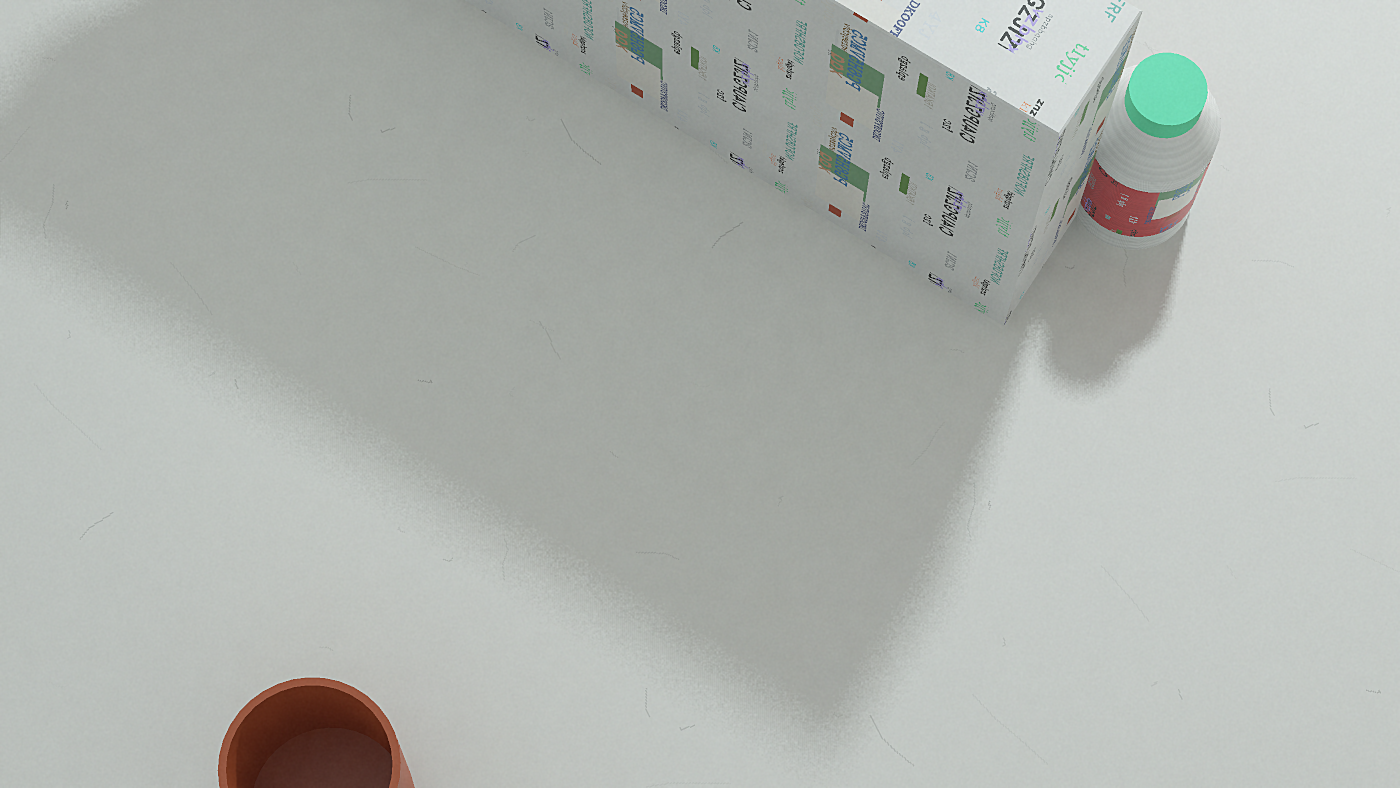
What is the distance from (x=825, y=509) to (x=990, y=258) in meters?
0.121

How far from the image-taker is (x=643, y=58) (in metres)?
1.316

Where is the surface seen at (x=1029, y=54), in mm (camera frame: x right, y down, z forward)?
(115, -119, 1154)

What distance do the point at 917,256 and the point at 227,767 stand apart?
34.6 cm

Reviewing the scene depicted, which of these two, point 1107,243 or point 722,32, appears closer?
point 722,32

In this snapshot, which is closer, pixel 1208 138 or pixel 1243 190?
pixel 1208 138

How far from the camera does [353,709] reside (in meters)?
1.237

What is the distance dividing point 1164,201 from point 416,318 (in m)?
0.304

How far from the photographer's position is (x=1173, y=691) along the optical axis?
1.292m

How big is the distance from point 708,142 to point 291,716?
29.5cm

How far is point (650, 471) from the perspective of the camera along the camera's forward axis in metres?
1.318

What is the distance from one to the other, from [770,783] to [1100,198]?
0.267 metres

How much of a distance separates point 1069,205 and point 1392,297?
145 mm

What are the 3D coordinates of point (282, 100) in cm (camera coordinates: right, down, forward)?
(-17.3, -12.2, 136.6)

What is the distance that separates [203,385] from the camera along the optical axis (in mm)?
1328

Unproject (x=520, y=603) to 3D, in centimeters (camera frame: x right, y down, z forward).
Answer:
(-7.1, 8.3, 130.1)

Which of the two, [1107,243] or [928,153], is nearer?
[928,153]

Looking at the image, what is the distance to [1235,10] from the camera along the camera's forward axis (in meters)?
1.382

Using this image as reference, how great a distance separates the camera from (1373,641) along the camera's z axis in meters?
1.299

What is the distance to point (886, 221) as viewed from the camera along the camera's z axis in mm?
1314

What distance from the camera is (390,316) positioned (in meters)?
1.337
